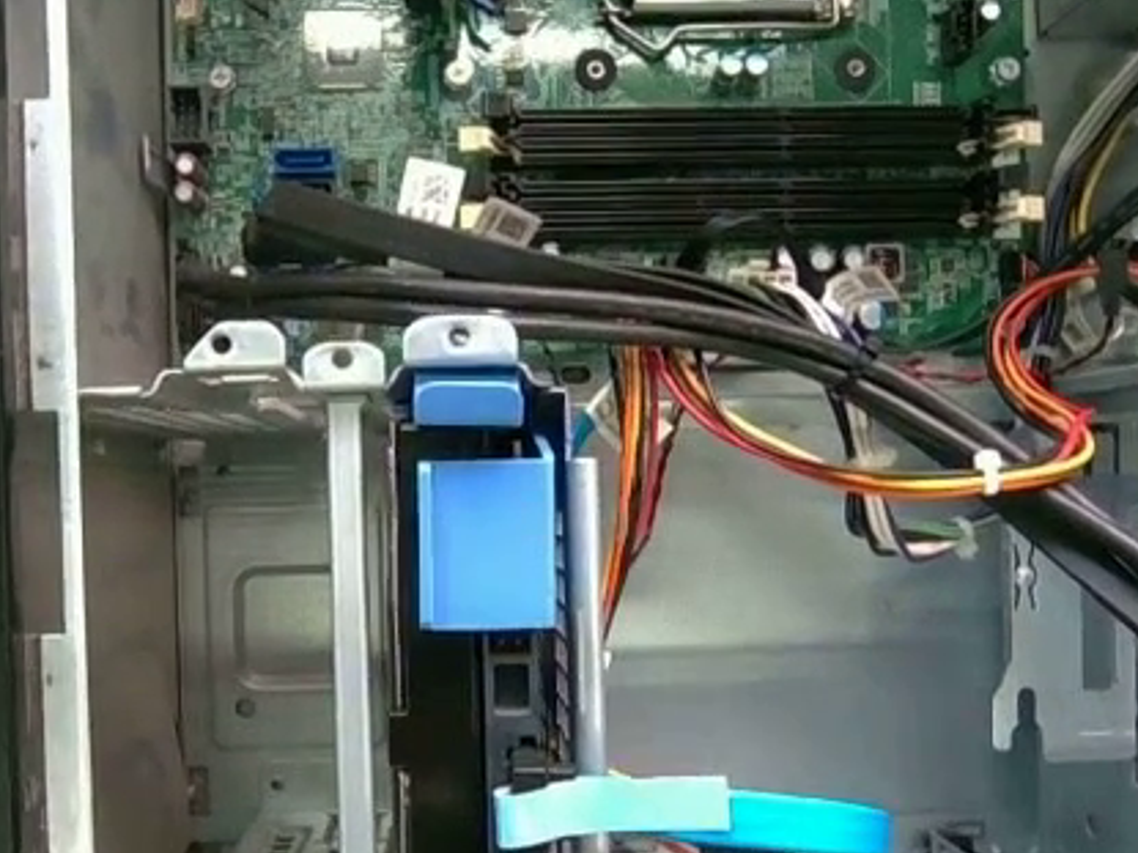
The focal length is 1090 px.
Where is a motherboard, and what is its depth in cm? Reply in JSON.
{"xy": [637, 45], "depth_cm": 30.3}
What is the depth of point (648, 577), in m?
0.323
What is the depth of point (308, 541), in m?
0.317
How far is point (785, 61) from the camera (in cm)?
30.7
